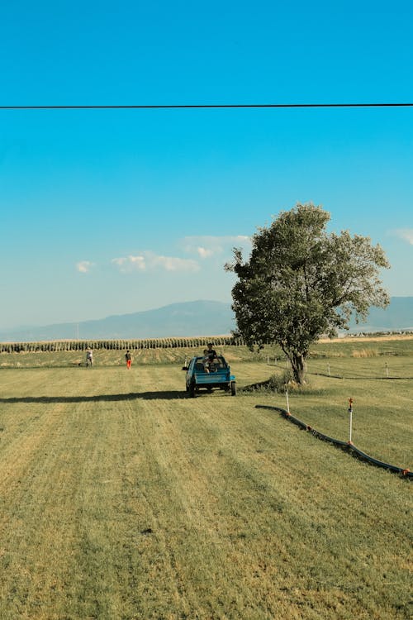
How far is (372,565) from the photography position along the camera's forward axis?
8.47 m

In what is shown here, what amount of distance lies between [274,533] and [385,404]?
1677 cm

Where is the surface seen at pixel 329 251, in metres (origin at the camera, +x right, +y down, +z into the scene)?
(6.16, -2.91, 30.75)

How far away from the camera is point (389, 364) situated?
184ft

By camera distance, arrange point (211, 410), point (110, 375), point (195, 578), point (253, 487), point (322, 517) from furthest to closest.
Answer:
1. point (110, 375)
2. point (211, 410)
3. point (253, 487)
4. point (322, 517)
5. point (195, 578)

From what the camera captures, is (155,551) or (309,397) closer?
(155,551)

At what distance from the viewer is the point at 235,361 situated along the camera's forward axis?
66.9m

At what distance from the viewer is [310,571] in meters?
8.30

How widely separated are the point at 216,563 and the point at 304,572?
123 cm

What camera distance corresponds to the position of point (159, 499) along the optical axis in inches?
468

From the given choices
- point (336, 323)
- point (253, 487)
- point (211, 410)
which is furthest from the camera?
point (336, 323)

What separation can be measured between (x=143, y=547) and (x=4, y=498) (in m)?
4.33

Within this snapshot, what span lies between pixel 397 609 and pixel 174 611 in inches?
103

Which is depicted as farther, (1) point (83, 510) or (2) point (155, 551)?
(1) point (83, 510)

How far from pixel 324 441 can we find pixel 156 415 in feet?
27.1

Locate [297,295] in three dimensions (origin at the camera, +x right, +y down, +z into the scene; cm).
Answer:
(442, -70, 2981)

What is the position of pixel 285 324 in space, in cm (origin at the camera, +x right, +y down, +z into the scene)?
(380, 70, 2970)

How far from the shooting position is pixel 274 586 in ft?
25.7

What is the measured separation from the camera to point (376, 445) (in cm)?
1636

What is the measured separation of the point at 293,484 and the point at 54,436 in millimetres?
9671

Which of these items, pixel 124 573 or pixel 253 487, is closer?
pixel 124 573

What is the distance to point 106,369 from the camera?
63.0 m

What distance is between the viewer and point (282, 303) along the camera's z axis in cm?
2909
